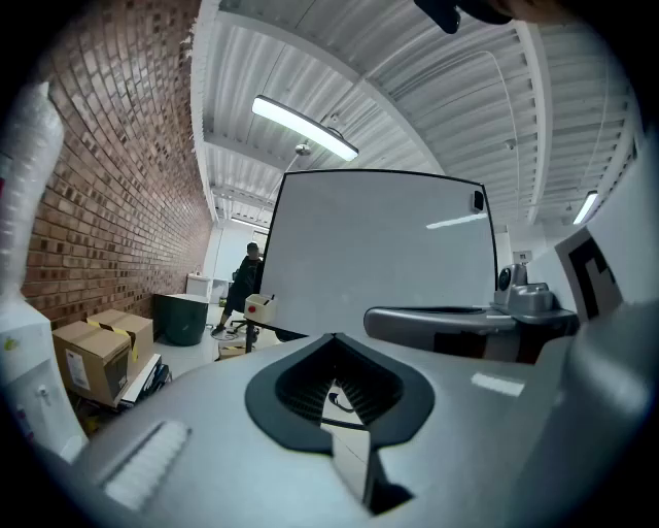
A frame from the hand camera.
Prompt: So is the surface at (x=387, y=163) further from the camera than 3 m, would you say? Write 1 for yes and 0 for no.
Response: 0

